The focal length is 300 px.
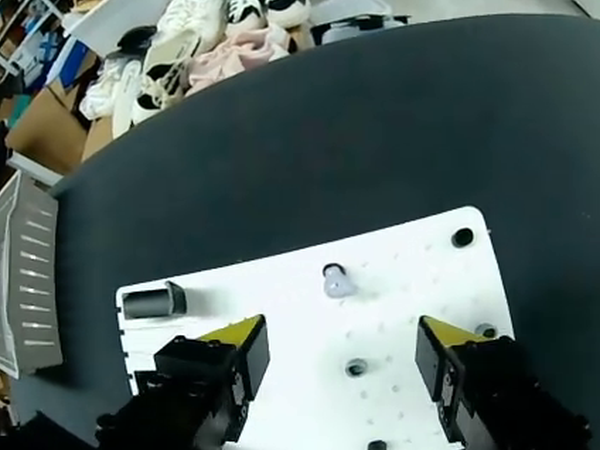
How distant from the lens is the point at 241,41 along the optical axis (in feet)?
1.721

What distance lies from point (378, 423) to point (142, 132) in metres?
0.338

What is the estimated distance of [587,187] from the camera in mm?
145

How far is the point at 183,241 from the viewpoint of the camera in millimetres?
230

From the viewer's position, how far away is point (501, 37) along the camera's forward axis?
192mm

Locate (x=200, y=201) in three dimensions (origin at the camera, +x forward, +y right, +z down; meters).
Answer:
(0.234, -0.082, -0.018)

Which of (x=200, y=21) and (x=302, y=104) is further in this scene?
(x=200, y=21)

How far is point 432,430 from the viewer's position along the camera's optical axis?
0.141 meters

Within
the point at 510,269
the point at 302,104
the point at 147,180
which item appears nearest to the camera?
the point at 510,269

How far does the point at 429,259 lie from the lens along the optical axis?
167mm

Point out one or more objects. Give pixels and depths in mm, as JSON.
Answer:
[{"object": "white board", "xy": [422, 263], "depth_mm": 167}, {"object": "single loose earbud", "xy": [334, 279], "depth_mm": 148}]

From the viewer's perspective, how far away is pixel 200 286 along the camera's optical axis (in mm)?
207

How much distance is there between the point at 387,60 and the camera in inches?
8.55

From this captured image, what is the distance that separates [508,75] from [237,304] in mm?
282

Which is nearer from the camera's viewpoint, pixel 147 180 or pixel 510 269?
pixel 510 269

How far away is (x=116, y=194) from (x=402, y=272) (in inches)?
11.05

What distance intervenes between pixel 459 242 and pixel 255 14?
2.239ft

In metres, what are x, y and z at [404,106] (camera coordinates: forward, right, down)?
(0.203, 0.077, -0.089)
